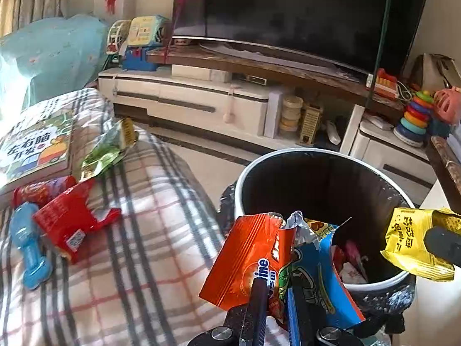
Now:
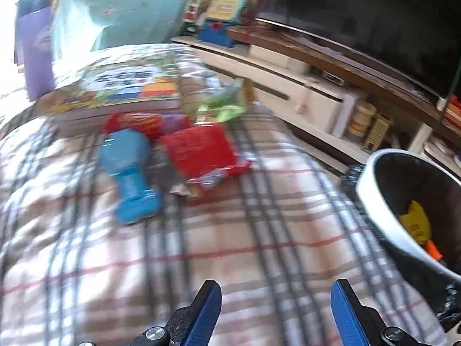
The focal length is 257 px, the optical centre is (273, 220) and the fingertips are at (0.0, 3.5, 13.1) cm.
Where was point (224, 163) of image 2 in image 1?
[86, 223]
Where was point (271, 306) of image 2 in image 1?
out of view
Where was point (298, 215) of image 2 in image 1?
[162, 253]
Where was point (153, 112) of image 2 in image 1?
[46, 178]
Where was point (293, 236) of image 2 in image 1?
[153, 276]
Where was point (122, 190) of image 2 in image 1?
[26, 261]
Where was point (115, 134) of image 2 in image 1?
[18, 210]
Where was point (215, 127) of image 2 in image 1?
[72, 192]
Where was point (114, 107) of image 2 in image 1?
[19, 181]
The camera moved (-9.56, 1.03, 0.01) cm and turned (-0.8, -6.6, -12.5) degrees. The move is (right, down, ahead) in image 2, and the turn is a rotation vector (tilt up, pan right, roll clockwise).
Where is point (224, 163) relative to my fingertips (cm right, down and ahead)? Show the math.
Match in image 1: (86, 223)
Lens distortion: too large to triangulate
Depth ≈ 18.1 cm
Right of the camera ≈ -3.6 cm
Down from the camera ≈ -4.1 cm
Offset = (right, down, depth) - fingertips = (-3.6, -4.1, 18.1) - (0.0, 3.5, 13.1) = (-3.6, -7.6, 5.0) cm
Is that point where the fingertips would close? no
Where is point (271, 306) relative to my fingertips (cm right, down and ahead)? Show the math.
Match in image 1: out of view, so can't triangulate
Depth ≈ 15.7 cm
Right of the camera ≈ -0.2 cm
Down from the camera ≈ 5.5 cm
Offset = (right, down, depth) - fingertips = (-0.2, 5.5, 15.7) - (0.0, 3.5, 13.1) = (-0.2, 2.0, 2.6) cm
Is that point where the fingertips would close? no
